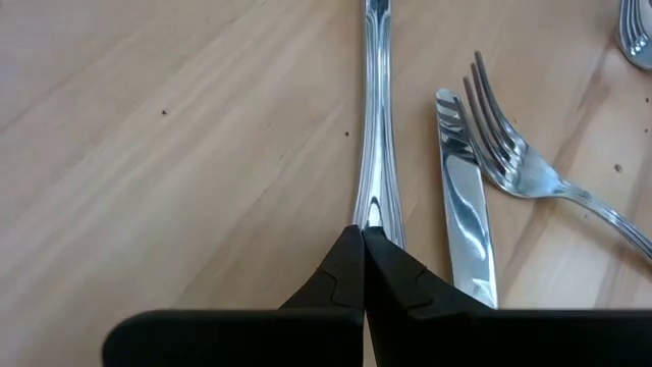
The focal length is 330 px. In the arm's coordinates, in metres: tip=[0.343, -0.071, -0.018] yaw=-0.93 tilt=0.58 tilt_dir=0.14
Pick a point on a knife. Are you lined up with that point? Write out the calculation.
Knife: pixel (465, 203)
Going straight down, the gripper lands at: (359, 244)
Offset right in the picture ≈ 0.035 m
Offset up in the picture ≈ 0.013 m
Picture right, in the arm's axes = (cos(yaw), sin(yaw)) = (cos(-0.93), sin(-0.93)) = (0.598, -0.802)
Picture up, in the arm's axes = (-sin(yaw), cos(yaw)) = (0.802, 0.598)
Move = offset right · picture right + offset up · picture up = 0.035 · (0.598, -0.802) + 0.013 · (0.802, 0.598) = (0.031, -0.020) m
Target = tip + move = (0.343, -0.071) + (0.031, -0.020) = (0.374, -0.091) m
Length of the move = √(0.031² + (-0.020)²) = 0.037 m
Lined up (within 0.02 m)? 0.037 ≥ 0.02, so no
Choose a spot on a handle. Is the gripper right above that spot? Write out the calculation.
Handle: pixel (377, 213)
Going straight down, the gripper lands at: (359, 244)
Offset right in the picture ≈ 0.004 m
Offset up in the picture ≈ 0.010 m
Picture right, in the arm's axes = (cos(yaw), sin(yaw)) = (cos(-0.93), sin(-0.93)) = (0.598, -0.802)
Picture up, in the arm's axes = (-sin(yaw), cos(yaw)) = (0.802, 0.598)
Move = offset right · picture right + offset up · picture up = 0.004 · (0.598, -0.802) + 0.010 · (0.802, 0.598) = (0.010, 0.003) m
Target = tip + move = (0.343, -0.071) + (0.010, 0.003) = (0.353, -0.068) m
Length of the move = √(0.010² + 0.003²) = 0.010 m
Lined up (within 0.02 m)? 0.010 < 0.02, so yes
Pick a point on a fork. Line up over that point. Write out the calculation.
Fork: pixel (517, 169)
Going straight down, the gripper lands at: (359, 244)
Offset right in the picture ≈ 0.058 m
Offset up in the picture ≈ 0.026 m
Picture right, in the arm's axes = (cos(yaw), sin(yaw)) = (cos(-0.93), sin(-0.93)) = (0.598, -0.802)
Picture up, in the arm's axes = (-sin(yaw), cos(yaw)) = (0.802, 0.598)
Move = offset right · picture right + offset up · picture up = 0.058 · (0.598, -0.802) + 0.026 · (0.802, 0.598) = (0.056, -0.031) m
Target = tip + move = (0.343, -0.071) + (0.056, -0.031) = (0.399, -0.102) m
Length of the move = √(0.056² + (-0.031)²) = 0.064 m
Lined up before moving (within 0.02 m)? 0.064 ≥ 0.02, so no
